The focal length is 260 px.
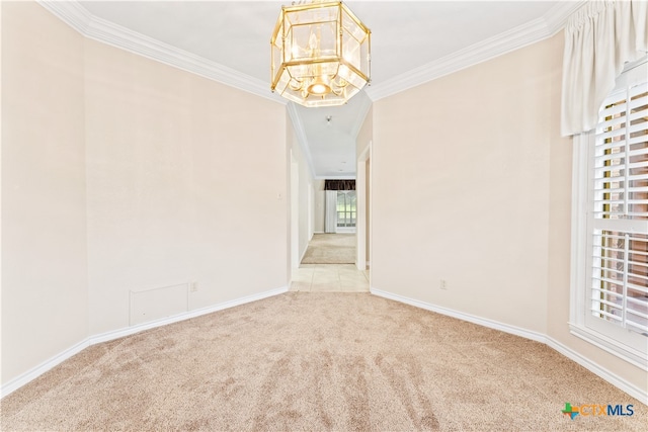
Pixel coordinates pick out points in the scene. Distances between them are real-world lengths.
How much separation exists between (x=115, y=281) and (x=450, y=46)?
3782 millimetres

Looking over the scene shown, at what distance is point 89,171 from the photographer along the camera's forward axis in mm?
2154

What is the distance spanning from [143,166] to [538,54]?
363cm

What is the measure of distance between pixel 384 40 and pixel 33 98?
2746mm

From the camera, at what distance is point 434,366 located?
6.08ft

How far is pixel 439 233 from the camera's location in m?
2.86

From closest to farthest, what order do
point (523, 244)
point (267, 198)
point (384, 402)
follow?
point (384, 402) < point (523, 244) < point (267, 198)

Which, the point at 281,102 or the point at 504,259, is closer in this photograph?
the point at 504,259

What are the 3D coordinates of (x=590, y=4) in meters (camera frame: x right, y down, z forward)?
(1.81, -1.44, 1.76)

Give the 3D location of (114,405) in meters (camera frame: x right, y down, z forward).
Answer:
(-1.21, 1.10, 1.50)

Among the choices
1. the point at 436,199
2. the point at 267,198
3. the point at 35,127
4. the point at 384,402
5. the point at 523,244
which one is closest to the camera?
the point at 384,402

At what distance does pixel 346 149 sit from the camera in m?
6.84

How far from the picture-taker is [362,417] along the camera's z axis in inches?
55.2

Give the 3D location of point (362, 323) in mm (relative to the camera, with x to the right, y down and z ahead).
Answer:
(393, 1082, 2604)

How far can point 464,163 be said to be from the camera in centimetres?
264

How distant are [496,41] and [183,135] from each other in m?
3.12

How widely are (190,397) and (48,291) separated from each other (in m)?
1.34

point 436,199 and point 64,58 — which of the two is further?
point 436,199

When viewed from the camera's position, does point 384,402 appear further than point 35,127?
No

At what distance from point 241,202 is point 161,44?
1701 millimetres

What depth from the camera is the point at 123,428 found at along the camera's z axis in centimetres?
134

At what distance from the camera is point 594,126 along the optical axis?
1.75m

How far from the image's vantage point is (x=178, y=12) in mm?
2053
